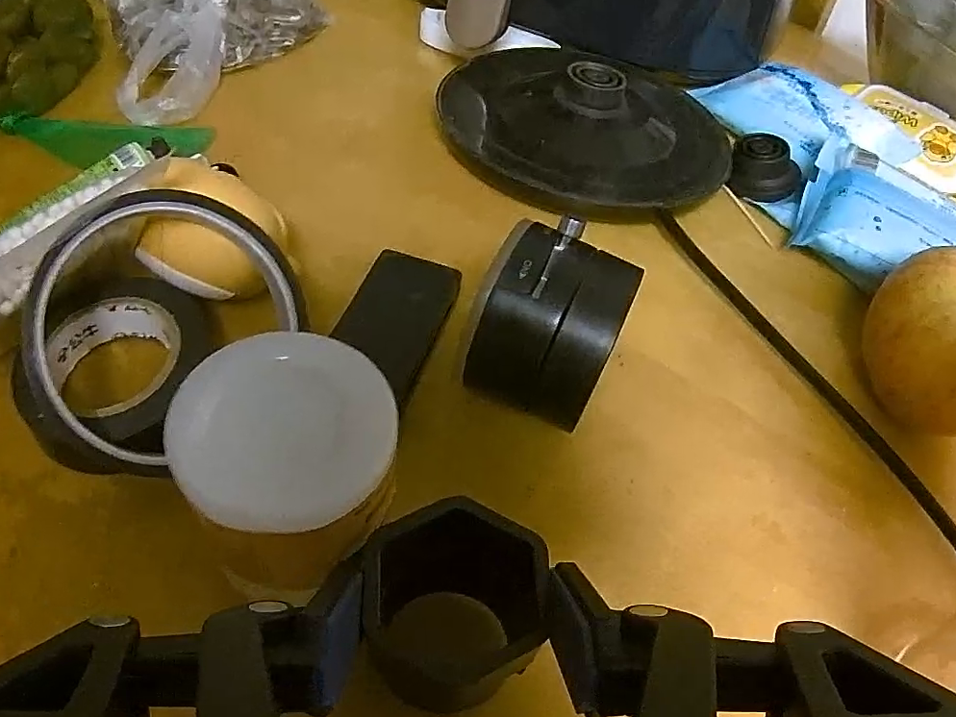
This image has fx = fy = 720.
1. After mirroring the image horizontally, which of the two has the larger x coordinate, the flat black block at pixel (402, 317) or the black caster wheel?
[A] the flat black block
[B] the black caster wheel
A
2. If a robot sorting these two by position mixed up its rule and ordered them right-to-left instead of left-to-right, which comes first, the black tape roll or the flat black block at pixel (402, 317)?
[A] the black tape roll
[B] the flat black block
B
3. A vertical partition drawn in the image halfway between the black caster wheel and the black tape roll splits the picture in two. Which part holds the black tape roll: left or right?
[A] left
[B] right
A
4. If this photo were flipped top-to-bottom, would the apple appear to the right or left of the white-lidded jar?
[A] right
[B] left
A
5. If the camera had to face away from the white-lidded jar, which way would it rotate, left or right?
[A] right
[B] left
A
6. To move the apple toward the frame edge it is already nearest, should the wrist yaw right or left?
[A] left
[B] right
A
